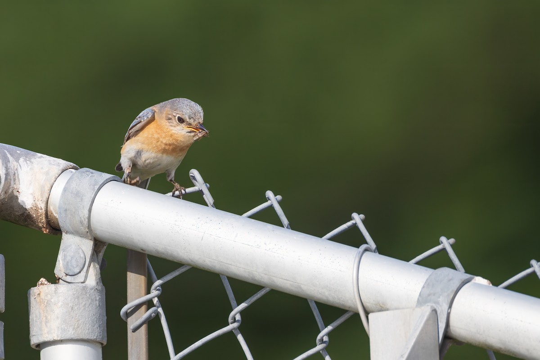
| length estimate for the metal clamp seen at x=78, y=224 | 8.0 cm. |
